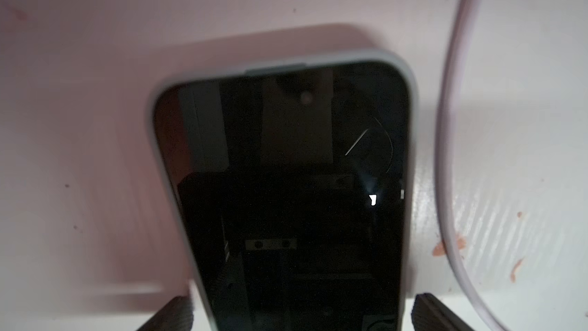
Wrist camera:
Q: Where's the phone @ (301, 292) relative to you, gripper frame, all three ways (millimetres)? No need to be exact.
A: 1 millimeter to the left; 10 millimeters up; 2 millimeters back
